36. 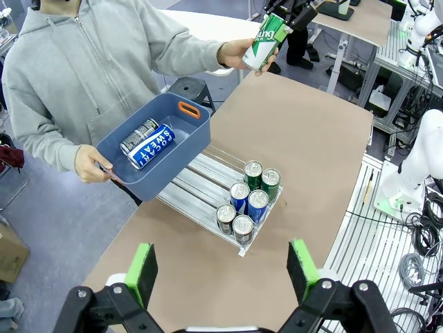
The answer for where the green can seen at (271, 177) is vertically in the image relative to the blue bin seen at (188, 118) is down.
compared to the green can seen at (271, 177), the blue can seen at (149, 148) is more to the left in this shot.
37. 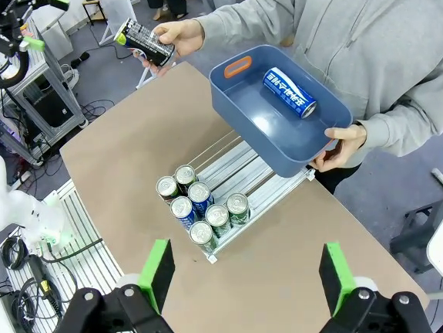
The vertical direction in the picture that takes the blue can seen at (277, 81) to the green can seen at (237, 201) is down.
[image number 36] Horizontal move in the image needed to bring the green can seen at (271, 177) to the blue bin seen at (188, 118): left.
